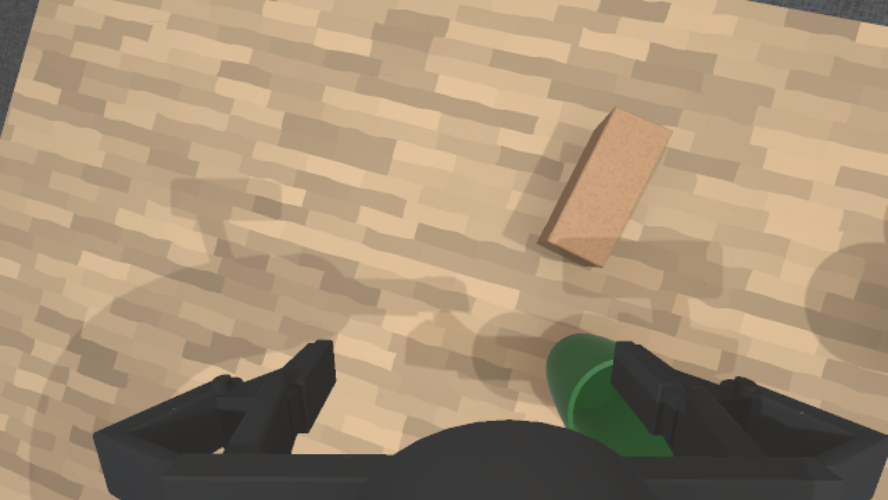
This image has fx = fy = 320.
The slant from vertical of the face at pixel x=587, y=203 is 90°.
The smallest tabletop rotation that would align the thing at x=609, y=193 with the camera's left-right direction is 63°.
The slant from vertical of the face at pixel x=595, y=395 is 90°.
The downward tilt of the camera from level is 84°.
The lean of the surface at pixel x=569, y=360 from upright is 2°.
